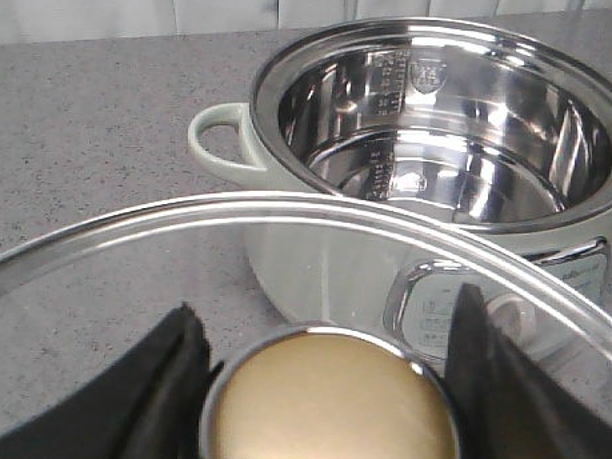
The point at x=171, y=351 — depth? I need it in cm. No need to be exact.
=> Approximately 10 centimeters.
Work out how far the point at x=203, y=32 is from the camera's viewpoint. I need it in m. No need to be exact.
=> I'd estimate 0.74 meters.
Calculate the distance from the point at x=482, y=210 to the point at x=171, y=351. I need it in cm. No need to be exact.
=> roughly 41 centimeters
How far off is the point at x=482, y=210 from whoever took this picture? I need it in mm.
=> The depth is 477 millimeters.
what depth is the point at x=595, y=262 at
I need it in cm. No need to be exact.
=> I'd estimate 33 centimeters.
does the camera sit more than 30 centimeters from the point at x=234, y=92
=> yes
